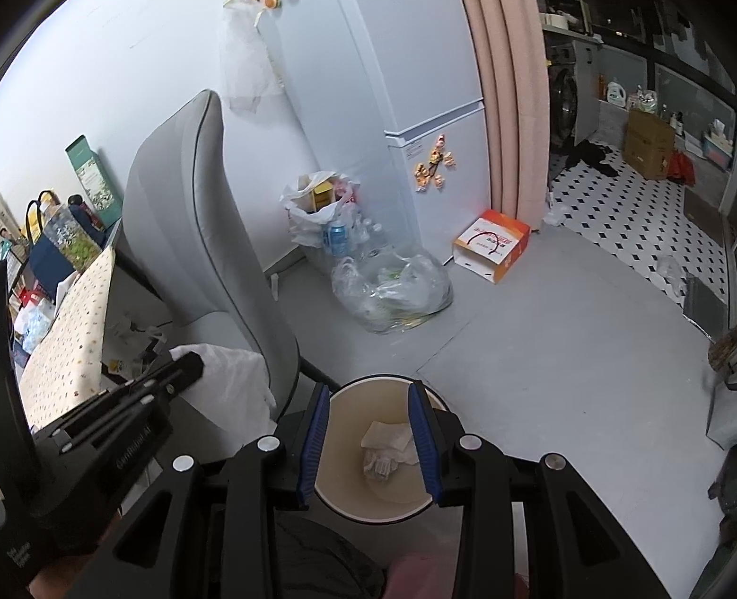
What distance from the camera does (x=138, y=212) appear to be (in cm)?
49.1

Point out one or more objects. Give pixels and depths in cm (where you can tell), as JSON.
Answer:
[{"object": "bin", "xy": [343, 402], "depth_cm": 48.2}, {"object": "white tissue", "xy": [229, 382]}]

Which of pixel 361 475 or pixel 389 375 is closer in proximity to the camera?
pixel 389 375

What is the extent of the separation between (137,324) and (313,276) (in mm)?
856

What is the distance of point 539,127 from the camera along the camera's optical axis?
72.0 centimetres

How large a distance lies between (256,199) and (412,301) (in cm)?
76.4

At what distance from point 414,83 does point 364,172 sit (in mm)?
367

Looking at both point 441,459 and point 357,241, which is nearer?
point 441,459

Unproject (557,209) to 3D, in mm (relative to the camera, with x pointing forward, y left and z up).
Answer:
(1175, -937, 460)

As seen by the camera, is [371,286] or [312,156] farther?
[312,156]

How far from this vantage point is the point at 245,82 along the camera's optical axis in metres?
0.750

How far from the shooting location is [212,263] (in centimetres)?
32.9

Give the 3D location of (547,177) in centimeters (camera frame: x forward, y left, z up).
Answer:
(86.9, -66.6, 46.6)

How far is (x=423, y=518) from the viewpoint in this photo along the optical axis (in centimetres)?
60.7

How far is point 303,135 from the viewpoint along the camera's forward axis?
104.7 centimetres

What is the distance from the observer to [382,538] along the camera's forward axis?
0.594 m

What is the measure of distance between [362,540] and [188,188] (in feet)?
2.905

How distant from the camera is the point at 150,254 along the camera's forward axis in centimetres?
54.0
